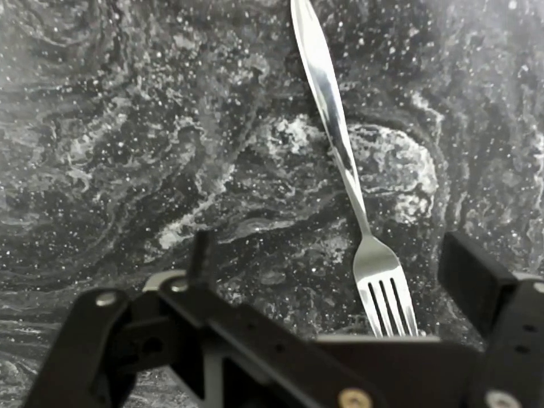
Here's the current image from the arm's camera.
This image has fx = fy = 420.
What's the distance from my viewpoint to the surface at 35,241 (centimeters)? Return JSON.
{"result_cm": 25.1}
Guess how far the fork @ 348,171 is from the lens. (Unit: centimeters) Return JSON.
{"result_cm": 21.6}
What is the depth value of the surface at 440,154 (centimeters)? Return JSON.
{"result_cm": 21.8}
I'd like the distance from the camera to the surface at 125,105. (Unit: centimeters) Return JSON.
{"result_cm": 21.9}
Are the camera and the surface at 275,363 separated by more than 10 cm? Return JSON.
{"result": false}
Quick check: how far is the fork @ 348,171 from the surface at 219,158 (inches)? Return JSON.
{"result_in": 2.7}
